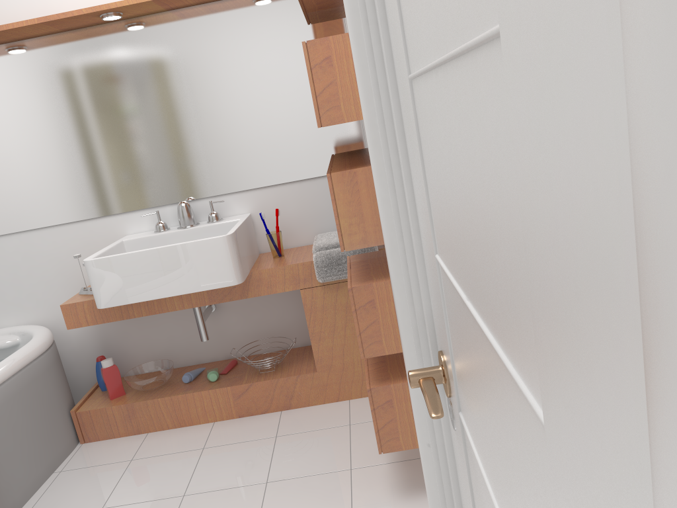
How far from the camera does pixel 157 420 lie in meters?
2.85

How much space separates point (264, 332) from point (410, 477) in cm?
124

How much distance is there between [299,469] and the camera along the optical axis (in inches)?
91.6

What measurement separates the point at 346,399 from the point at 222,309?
81 cm

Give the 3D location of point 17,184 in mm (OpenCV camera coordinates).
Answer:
(-1606, -349, 2934)

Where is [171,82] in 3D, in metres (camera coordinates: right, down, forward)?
(-0.80, -0.82, 2.82)

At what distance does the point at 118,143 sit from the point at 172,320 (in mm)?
947

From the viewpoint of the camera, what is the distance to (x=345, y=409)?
8.95 feet

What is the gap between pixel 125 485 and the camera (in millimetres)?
2444

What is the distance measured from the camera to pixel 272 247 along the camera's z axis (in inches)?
111

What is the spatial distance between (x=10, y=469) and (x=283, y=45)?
2.19 meters

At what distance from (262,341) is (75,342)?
101cm

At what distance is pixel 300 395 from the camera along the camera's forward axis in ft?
9.22

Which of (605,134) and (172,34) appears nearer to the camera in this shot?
(605,134)

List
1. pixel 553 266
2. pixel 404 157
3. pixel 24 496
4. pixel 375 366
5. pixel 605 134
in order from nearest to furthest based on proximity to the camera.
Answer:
pixel 605 134 → pixel 553 266 → pixel 404 157 → pixel 375 366 → pixel 24 496

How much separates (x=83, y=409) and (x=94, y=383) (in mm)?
346

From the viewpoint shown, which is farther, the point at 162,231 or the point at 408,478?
the point at 162,231

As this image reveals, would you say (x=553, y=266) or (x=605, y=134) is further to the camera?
(x=553, y=266)

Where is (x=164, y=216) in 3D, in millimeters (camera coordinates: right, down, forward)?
(-884, -190, 2977)

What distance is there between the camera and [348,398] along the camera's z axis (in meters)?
2.81

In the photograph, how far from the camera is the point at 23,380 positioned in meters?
2.56

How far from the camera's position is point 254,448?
255cm

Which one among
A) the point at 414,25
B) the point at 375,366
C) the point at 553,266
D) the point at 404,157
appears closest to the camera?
the point at 553,266
